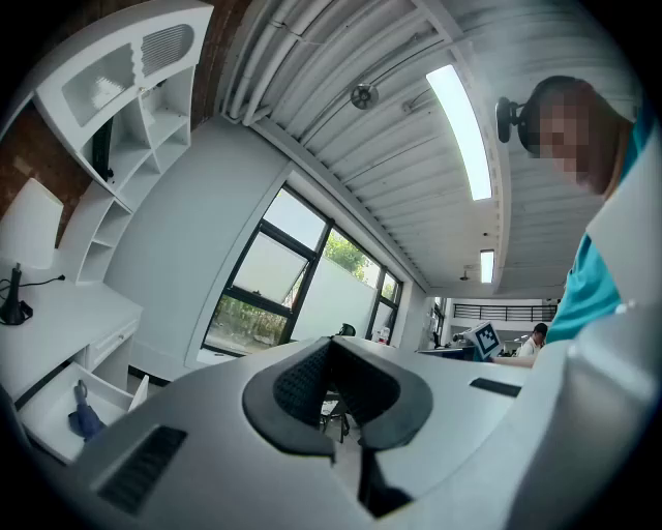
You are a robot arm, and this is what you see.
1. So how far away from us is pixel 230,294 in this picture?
149cm.
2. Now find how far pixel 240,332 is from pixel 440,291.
493cm.
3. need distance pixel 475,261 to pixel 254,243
401cm.
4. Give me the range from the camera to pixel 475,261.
256cm.
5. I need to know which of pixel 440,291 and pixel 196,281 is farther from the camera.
Pixel 440,291.
